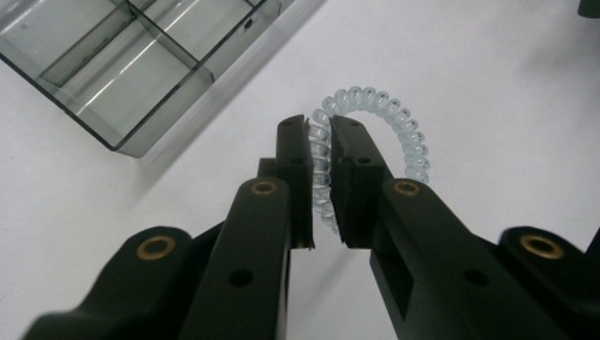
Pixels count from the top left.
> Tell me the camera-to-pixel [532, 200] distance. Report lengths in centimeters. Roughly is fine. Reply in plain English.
The camera is 22 centimetres from pixel [532, 200].
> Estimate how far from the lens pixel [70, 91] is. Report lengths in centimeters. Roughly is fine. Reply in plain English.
Somewhere near 18 centimetres.
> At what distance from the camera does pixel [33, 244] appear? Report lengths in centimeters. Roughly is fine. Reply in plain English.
17 centimetres.
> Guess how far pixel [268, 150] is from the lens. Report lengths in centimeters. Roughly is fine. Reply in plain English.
About 19 centimetres from the camera.
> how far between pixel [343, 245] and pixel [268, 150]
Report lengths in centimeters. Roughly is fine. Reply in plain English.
8 centimetres
